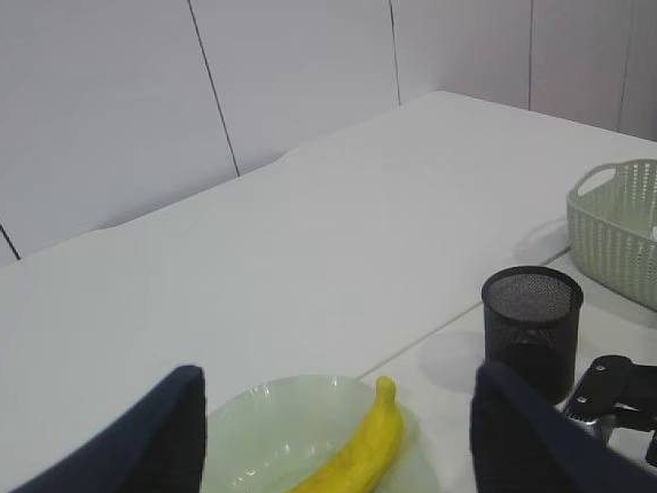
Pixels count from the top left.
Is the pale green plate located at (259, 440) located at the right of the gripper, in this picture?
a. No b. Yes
a
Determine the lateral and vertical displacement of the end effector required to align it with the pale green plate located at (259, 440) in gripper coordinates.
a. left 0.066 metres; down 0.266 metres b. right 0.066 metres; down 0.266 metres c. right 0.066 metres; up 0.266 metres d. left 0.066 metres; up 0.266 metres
a
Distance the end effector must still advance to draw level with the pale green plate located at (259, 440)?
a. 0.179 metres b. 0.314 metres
b
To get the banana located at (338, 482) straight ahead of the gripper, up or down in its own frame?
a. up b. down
b
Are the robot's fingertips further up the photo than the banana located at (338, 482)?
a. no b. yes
b
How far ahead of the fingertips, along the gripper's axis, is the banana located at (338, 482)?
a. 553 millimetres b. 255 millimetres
b
